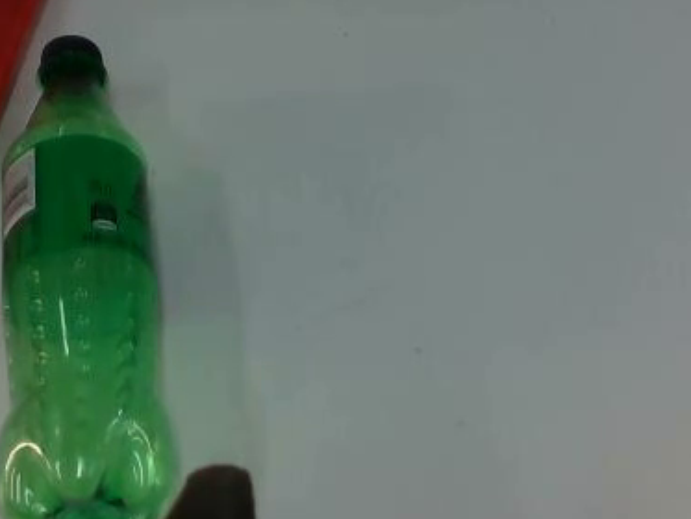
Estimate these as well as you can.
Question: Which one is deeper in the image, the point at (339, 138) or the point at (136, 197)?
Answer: point at (339, 138)

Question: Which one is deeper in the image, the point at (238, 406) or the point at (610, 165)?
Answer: point at (610, 165)

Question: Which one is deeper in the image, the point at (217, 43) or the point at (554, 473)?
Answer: point at (217, 43)

